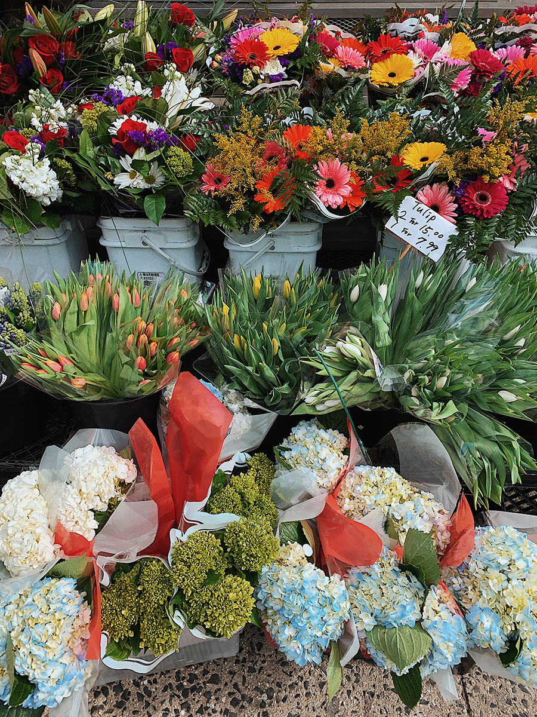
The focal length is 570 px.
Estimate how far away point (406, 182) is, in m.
1.480
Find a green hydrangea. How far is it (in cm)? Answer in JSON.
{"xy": [121, 605], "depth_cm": 103.0}
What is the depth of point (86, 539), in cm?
105.8
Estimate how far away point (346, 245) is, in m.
2.241
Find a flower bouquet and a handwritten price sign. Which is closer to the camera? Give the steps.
Flower bouquet: pixel (110, 334), depth ≈ 122.8 cm
Handwritten price sign: pixel (422, 228), depth ≈ 138.5 cm
Compare the depths: 122.8 < 138.5
Closer: flower bouquet
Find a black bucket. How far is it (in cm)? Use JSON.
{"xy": [117, 413], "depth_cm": 129.8}
